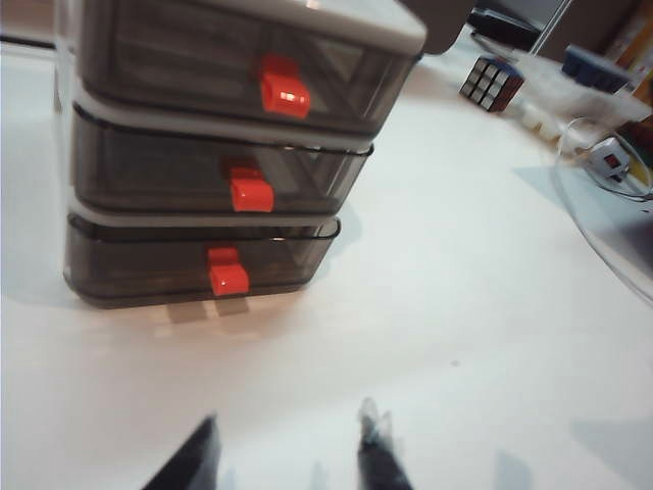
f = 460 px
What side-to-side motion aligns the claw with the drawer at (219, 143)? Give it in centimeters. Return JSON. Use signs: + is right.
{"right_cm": -4.0}
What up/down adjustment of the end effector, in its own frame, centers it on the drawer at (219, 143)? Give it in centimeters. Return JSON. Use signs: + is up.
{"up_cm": 2.3}
